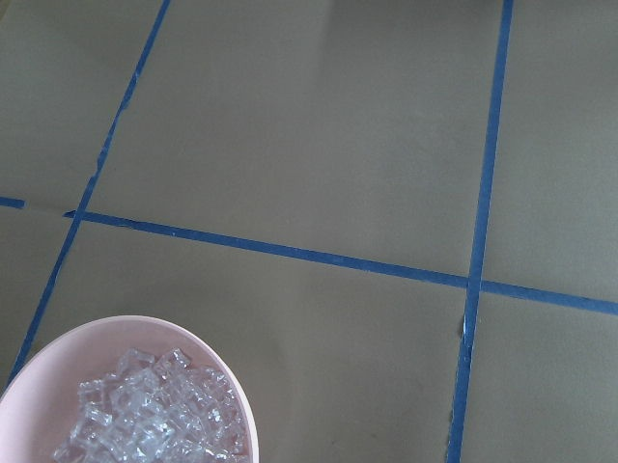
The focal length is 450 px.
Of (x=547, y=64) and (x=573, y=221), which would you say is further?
(x=547, y=64)

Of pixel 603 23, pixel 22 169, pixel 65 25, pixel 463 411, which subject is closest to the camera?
pixel 463 411

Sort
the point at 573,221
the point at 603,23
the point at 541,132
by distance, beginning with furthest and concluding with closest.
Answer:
the point at 603,23
the point at 541,132
the point at 573,221

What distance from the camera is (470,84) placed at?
0.453 meters

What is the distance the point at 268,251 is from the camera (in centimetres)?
42.9

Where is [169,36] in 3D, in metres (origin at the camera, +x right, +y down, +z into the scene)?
(-0.170, -0.235, 0.540)

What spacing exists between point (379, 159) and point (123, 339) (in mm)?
282

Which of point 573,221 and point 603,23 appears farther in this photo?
point 603,23

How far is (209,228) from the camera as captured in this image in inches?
17.59

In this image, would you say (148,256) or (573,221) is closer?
(573,221)

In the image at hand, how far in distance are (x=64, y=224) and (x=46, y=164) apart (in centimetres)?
8.3

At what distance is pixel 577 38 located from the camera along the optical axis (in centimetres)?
45.1

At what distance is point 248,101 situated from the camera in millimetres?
489

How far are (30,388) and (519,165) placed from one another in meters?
0.451

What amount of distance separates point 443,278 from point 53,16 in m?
0.590

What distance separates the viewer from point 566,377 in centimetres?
35.4

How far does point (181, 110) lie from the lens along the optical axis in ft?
1.641

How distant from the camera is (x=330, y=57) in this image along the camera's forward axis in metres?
0.491

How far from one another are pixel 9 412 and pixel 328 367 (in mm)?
244

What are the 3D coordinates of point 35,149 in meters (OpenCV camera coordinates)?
(-0.318, -0.093, 0.515)

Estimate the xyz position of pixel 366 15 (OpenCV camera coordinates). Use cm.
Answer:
(6.3, -24.1, 50.2)

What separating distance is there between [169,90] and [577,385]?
495 mm

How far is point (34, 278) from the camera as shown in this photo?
46.0 centimetres
